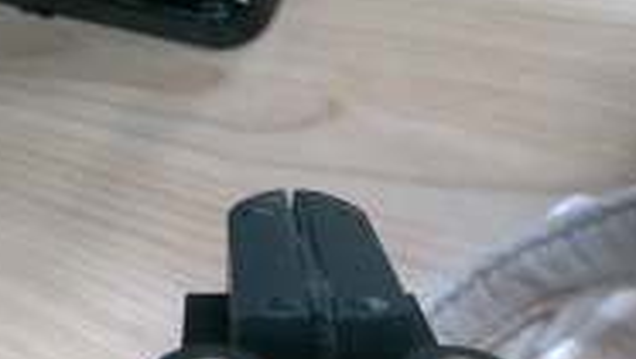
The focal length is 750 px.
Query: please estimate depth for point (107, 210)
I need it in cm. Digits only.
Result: 18.3
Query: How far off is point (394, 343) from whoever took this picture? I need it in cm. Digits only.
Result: 7.9
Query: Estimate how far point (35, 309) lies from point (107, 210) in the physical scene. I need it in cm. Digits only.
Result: 3.0
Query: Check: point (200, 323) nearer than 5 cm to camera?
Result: No
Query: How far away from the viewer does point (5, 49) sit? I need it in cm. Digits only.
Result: 21.2
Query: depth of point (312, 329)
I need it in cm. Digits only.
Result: 7.9
